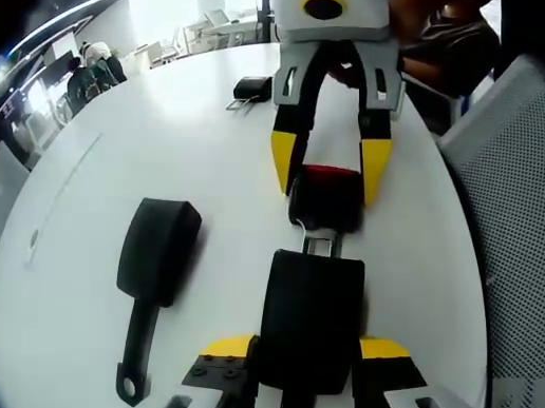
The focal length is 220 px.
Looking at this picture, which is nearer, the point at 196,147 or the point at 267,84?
the point at 196,147

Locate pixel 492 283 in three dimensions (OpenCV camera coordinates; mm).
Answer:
(185, 62, 111)

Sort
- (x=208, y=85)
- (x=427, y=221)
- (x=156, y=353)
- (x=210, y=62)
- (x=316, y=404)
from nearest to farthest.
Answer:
(x=316, y=404) → (x=156, y=353) → (x=427, y=221) → (x=208, y=85) → (x=210, y=62)

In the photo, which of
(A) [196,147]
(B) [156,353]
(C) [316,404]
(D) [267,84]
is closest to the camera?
(C) [316,404]

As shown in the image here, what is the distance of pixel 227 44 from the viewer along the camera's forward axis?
1747 mm

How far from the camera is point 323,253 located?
0.459 feet

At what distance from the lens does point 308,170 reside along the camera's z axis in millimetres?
156

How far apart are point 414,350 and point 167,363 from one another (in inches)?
6.18

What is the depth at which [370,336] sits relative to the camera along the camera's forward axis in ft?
0.336

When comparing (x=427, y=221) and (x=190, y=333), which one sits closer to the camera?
(x=190, y=333)

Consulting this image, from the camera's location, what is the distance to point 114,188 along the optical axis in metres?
0.216

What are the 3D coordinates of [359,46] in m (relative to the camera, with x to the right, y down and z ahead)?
(0.059, -0.121, 0.128)

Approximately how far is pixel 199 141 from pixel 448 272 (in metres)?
0.264

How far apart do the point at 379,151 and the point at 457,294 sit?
11.6cm

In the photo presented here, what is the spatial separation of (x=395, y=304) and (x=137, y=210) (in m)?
0.190

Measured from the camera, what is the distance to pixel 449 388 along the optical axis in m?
0.068

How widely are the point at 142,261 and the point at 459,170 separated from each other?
1.002 ft

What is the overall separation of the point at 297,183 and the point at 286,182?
1.5cm

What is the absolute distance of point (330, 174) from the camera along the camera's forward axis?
0.499ft

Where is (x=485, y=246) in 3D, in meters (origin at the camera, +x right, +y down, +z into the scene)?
(0.192, 0.032, 0.132)

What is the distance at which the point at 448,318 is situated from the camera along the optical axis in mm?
97

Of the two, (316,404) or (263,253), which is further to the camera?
(263,253)

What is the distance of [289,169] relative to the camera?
0.538 feet
